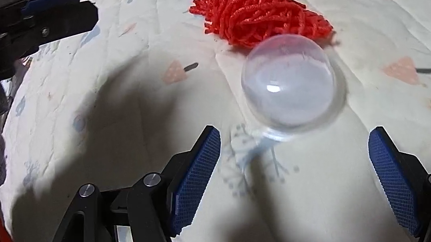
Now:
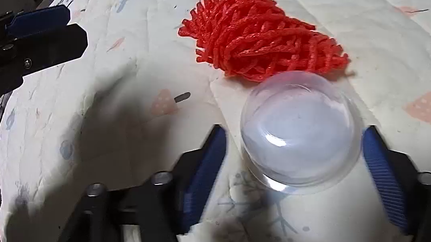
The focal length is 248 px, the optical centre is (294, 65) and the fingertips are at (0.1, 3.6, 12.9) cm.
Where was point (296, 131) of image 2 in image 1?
[288, 84]
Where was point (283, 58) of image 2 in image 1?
[277, 26]
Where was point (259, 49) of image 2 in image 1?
[257, 18]
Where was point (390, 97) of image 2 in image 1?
[369, 60]
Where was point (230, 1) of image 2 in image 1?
out of view
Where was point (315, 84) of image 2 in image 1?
[304, 47]
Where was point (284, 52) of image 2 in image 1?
[277, 20]
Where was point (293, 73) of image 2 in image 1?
[285, 36]
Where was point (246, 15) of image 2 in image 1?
out of view
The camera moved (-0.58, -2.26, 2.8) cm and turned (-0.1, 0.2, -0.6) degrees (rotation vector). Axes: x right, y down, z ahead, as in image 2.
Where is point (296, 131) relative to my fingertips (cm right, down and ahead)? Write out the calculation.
In image 1: (288, 84)
Lens distortion: small
Without the rotation = (288, 84) rotated by (0.1, -0.2, 0.6) degrees = (287, 83)
Shift in y = 83 - 131 = -48 px
Pixels from centre = 83 - 65 = 18 px
Depth = (focal length * move down - pixels from centre * move ahead) / shift = (248 * (-2.26) - 18 * 2.8) / (-48) = (-560.48 - 50.4) / (-48) = -610.88 / (-48) = 12.7 cm
Right of the camera = (x - centre x) * depth / focal length = (296 - 294) * 12.7 / 248 = 0.1 cm
Down from the camera = (y - centre y) * depth / focal length = (131 - 65) * 12.7 / 248 = 3.4 cm
From the fingertips = (right, down, depth) - fingertips = (0.1, 3.4, 12.7) - (0.1, 3.6, 12.9) = (0.0, -0.2, -0.2) cm
If I closed now, would that point be between the fingertips? yes
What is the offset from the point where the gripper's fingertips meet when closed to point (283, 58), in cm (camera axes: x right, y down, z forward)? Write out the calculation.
In image 1: (277, 26)
Lens distortion: small
Without the rotation = (277, 26) rotated by (0.1, -0.2, 0.6) degrees = (277, 25)
Shift in y = 25 - 58 = -33 px
Pixels from centre = 25 - 65 = -40 px
Depth = (focal length * move down - pixels from centre * move ahead) / shift = (248 * (-2.26) - (-40) * 2.8) / (-33) = (-560.48 - (-112)) / (-33) = -448.48 / (-33) = 13.6 cm
Right of the camera = (x - centre x) * depth / focal length = (283 - 294) * 13.6 / 248 = -0.6 cm
Down from the camera = (y - centre y) * depth / focal length = (58 - 65) * 13.6 / 248 = -0.4 cm
From the fingertips = (right, down, depth) - fingertips = (-0.6, -0.4, 13.6) - (0.1, 3.6, 12.9) = (-0.7, -4.0, 0.7) cm
If I closed now, would that point be between the fingertips? no
